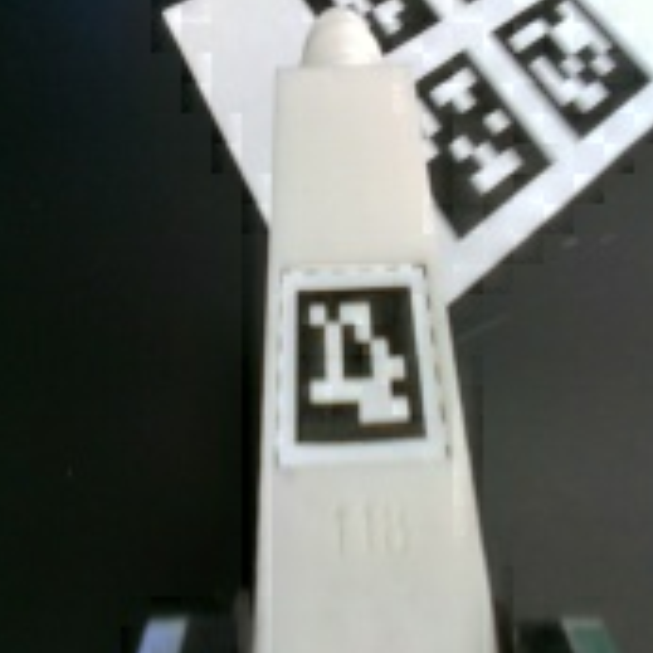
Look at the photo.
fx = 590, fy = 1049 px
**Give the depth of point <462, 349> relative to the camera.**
6.9 in.

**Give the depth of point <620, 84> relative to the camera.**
9.2 in.

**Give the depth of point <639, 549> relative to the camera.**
6.0 in.

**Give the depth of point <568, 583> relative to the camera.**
5.8 in.

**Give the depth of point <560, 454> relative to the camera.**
6.4 in.

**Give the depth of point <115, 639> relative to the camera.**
5.4 in.

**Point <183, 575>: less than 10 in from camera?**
Yes.

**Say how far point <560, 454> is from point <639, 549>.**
0.9 in.

